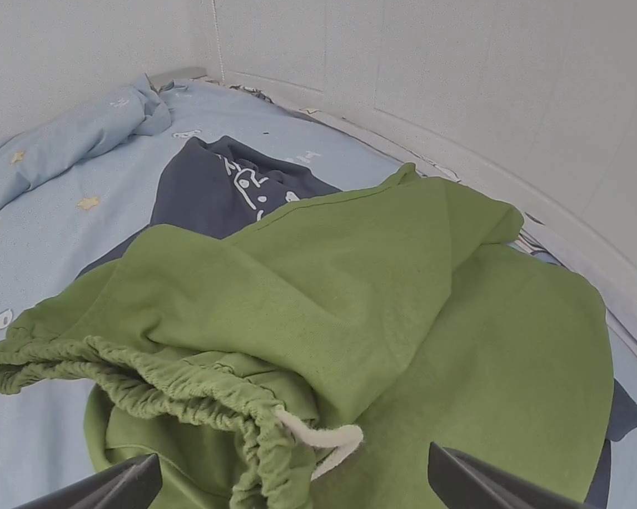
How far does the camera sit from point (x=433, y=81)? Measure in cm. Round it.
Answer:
35 centimetres
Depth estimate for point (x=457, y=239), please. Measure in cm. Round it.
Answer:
21 centimetres
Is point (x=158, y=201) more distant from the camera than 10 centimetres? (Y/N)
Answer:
Y
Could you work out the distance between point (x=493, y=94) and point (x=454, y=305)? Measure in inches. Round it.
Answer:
11 inches
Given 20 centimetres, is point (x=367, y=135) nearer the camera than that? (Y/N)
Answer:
N
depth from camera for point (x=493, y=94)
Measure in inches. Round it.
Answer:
12 inches
